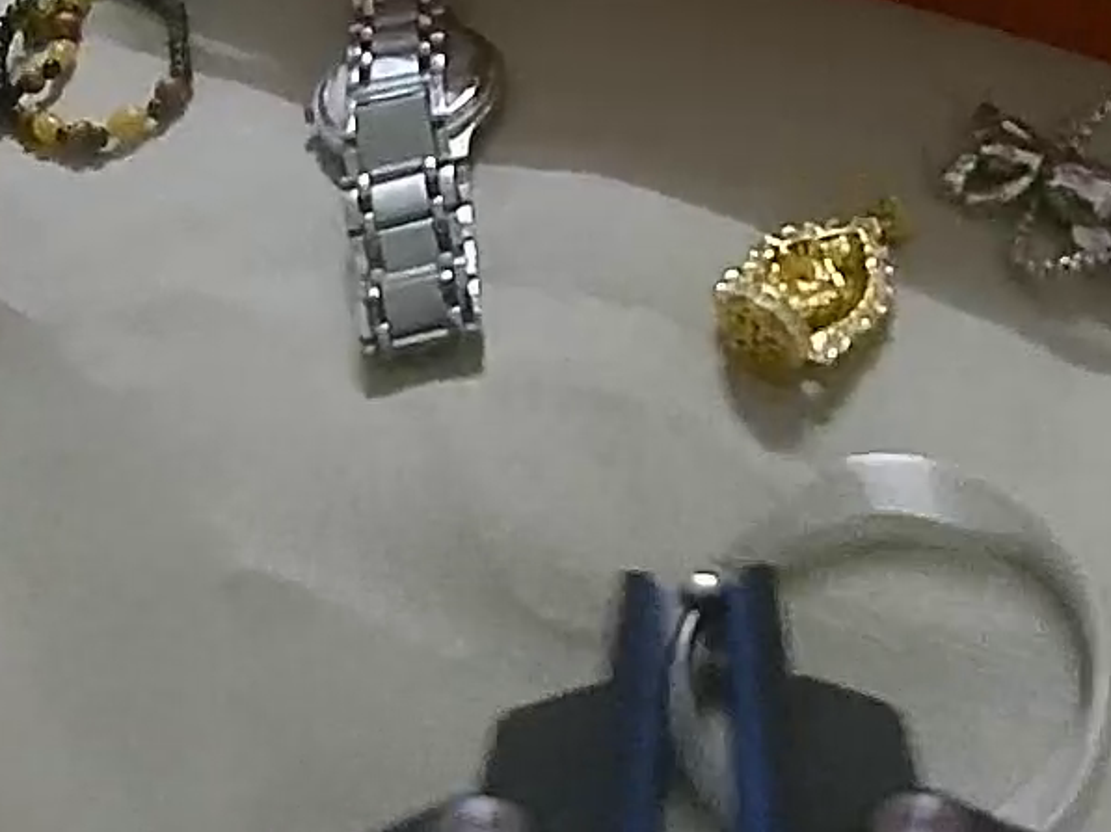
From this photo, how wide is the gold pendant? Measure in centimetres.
2.4
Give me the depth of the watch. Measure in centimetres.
16.0
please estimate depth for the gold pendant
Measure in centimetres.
14.2
